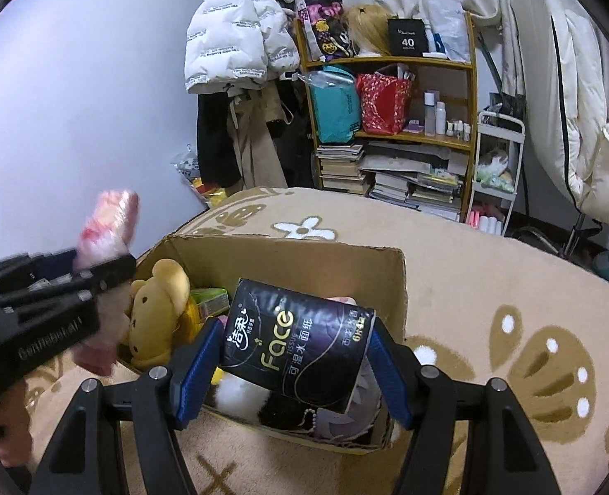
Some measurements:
Q1. How far into the scene is the wooden shelf seen at (439, 140), counting from the camera? Give it in centimeters. Round it.
A1. 83 cm.

Q2. What is the distance between the camera and pixel (430, 127)? Give it in centimeters. Round it.
A2. 87 cm.

Q3. Give a pixel on a yellow bear plush, and its distance along the optical axis in centimeters.
A3. (158, 307), 19 cm

Q4. Locate a white cart with one point.
A4. (497, 167)

Q5. Of pixel (396, 49) and the beige patterned carpet seen at (480, 279), which sits deeper in the scene?
A5. Pixel (396, 49).

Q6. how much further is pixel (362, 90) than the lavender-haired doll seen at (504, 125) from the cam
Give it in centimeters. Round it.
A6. There isn't a lavender-haired doll in this view.

Q7. distance from pixel (427, 67) to pixel (148, 417)? Give it in centimeters. Round it.
A7. 127 cm.

